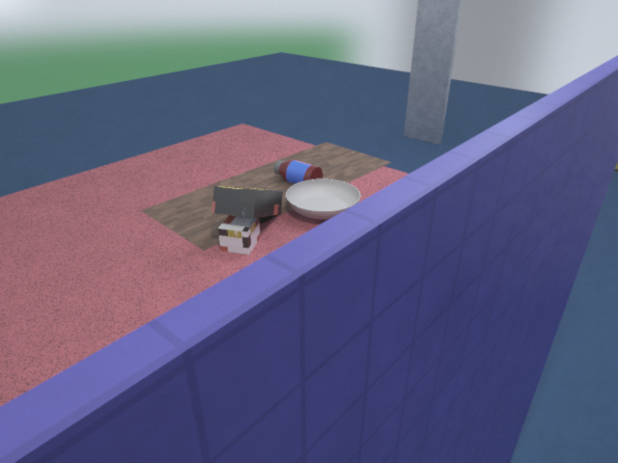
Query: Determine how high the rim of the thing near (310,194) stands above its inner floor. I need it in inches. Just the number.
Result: 1.1
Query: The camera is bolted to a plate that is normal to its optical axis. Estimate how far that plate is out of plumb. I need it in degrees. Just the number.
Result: 30
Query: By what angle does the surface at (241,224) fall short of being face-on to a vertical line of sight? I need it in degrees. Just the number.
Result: 0
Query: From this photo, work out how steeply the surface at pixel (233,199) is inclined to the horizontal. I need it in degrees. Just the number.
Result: 65
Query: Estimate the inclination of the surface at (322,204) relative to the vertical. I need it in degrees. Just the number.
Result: 90
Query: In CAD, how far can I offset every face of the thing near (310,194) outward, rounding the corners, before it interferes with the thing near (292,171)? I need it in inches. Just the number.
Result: 0.5
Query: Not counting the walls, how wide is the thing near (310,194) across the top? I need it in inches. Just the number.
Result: 5.4
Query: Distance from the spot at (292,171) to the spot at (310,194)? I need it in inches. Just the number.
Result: 2.9
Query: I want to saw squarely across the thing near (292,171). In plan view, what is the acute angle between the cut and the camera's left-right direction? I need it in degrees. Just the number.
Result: 54
